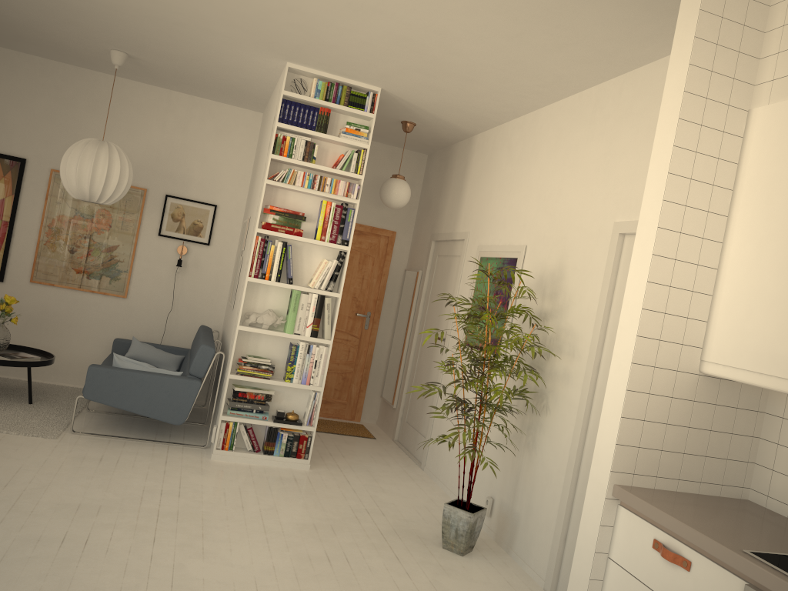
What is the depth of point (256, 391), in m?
5.061
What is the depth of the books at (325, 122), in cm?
509.6
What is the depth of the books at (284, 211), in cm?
505.7
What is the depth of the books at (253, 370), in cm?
505.3
